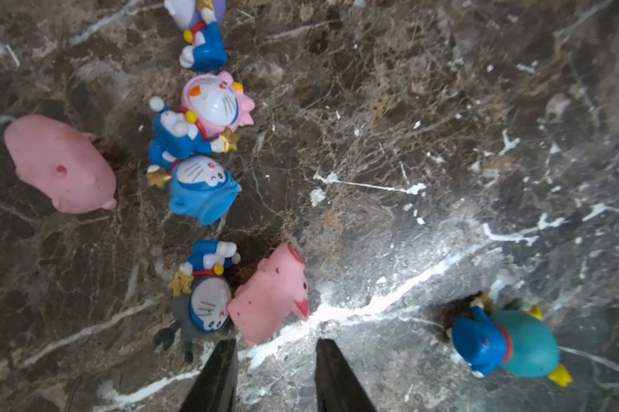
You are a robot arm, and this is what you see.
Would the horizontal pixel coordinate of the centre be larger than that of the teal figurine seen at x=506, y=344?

No

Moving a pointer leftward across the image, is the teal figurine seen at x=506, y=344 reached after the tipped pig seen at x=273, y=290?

No

